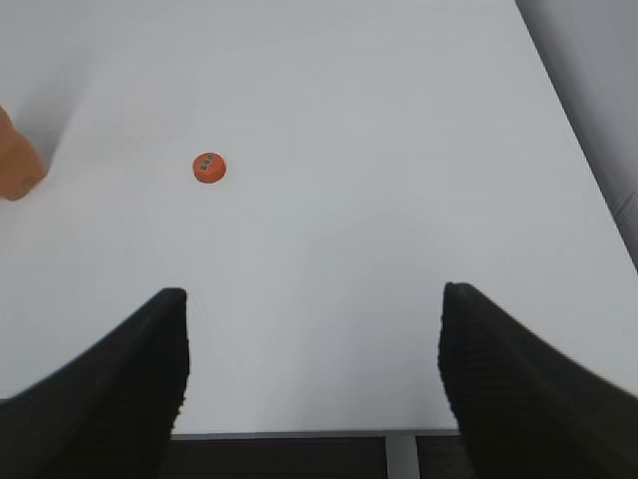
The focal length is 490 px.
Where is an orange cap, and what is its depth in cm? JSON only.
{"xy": [209, 165], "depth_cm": 45.8}
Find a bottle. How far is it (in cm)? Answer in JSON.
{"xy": [23, 169], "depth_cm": 44.5}
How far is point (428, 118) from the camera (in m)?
0.51
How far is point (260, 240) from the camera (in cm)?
42.3
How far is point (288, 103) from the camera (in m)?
0.53
